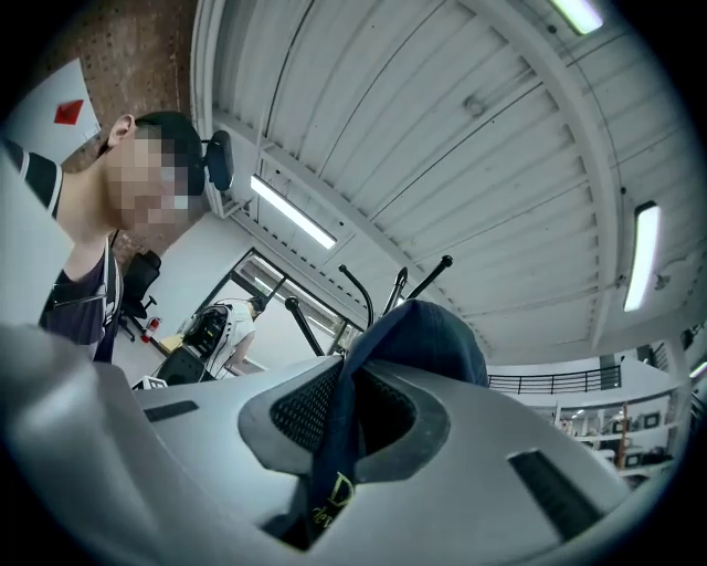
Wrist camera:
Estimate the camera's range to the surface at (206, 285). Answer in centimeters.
Looks like 244.2cm.
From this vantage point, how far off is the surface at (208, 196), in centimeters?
That's 214.5cm.
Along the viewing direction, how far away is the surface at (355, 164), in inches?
52.5in, roughly.
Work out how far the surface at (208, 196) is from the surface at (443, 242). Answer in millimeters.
Close to 3560mm.
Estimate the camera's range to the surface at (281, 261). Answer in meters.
Around 3.276m.
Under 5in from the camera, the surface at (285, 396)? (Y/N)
Y
